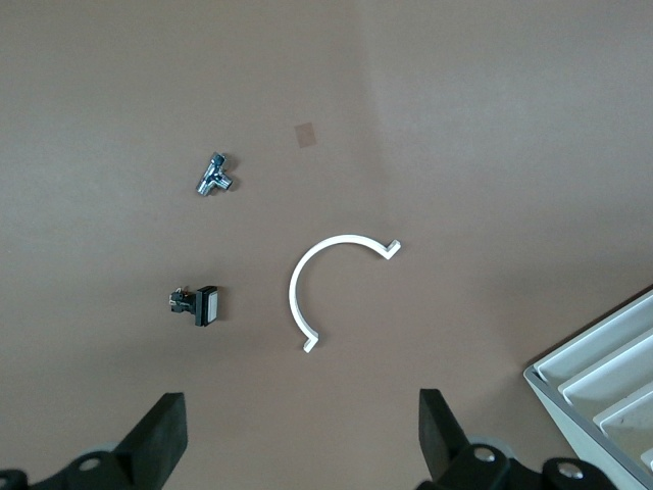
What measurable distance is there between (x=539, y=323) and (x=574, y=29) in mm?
400

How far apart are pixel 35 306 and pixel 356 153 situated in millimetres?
502

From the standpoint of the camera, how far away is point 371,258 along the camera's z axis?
0.553 metres

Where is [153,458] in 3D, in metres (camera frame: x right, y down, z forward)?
(-0.055, 0.066, 0.123)

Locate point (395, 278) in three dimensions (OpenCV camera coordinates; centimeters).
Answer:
(9.2, 4.0, 55.8)

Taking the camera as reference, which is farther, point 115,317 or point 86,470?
point 115,317

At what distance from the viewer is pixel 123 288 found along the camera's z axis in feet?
1.822

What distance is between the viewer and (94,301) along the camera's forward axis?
21.95 inches

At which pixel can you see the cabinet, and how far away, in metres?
(613,379), 0.494 metres

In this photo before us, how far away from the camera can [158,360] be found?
0.570 m

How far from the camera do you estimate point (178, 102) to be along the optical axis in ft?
1.708

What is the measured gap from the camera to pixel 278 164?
0.534 metres

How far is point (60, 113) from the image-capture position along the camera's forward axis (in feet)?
1.709

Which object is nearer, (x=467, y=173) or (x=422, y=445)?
(x=422, y=445)

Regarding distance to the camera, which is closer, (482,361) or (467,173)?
(467,173)

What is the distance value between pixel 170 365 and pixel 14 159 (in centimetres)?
35.1

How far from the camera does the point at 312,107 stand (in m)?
0.524

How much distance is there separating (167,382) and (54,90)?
42.7cm
